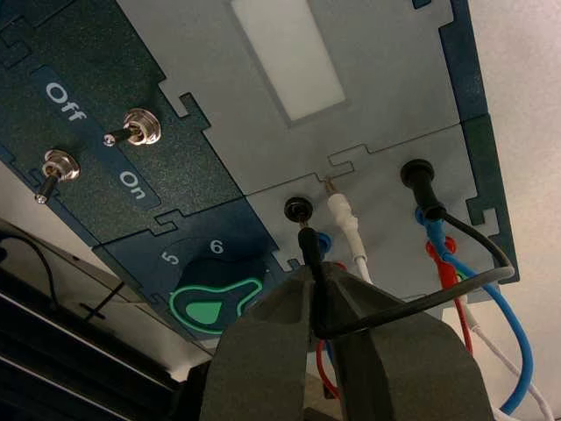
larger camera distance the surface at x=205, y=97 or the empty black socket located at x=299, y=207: the empty black socket located at x=299, y=207
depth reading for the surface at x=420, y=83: 13.3 centimeters
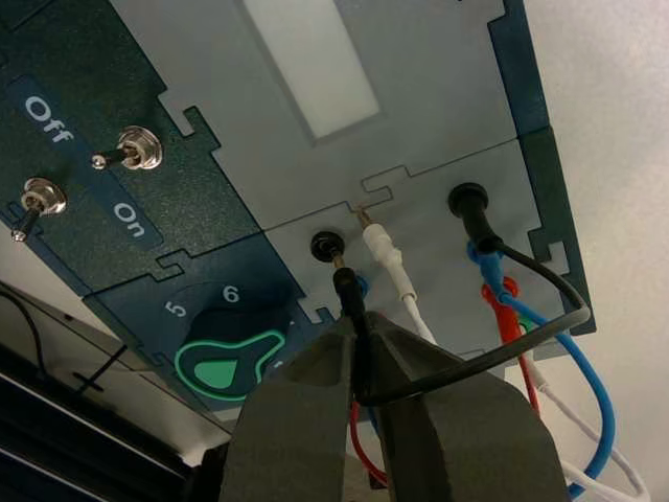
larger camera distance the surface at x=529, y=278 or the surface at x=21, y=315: the surface at x=21, y=315
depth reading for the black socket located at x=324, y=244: 17.5 centimeters
